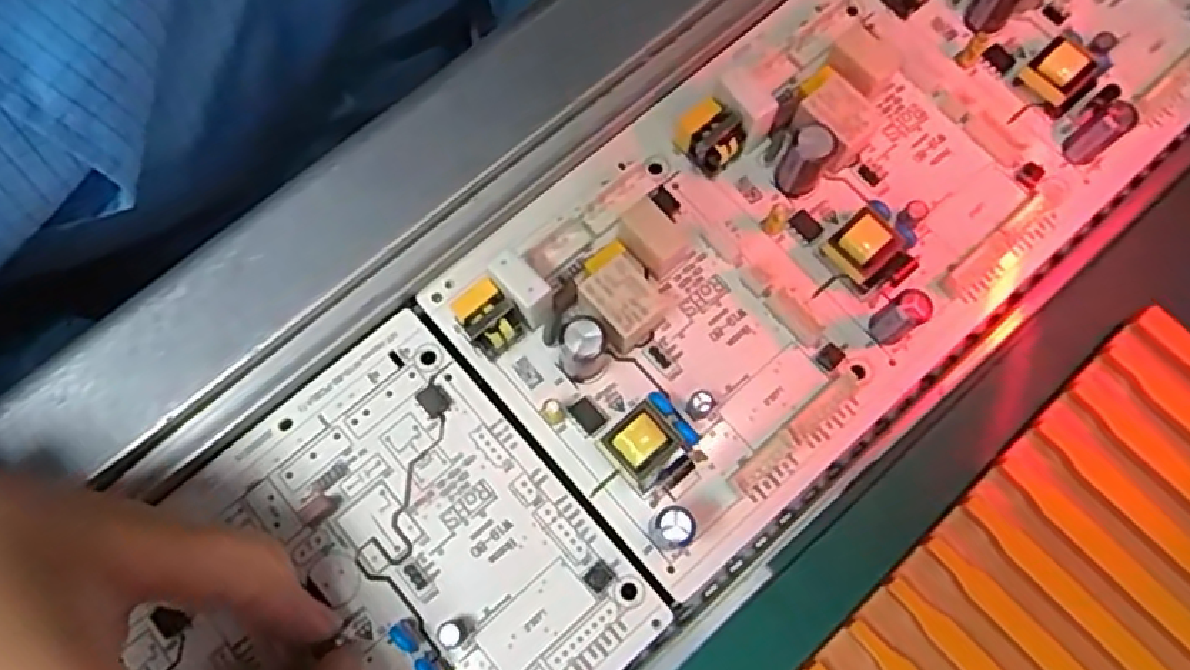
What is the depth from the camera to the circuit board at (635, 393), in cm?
22.2
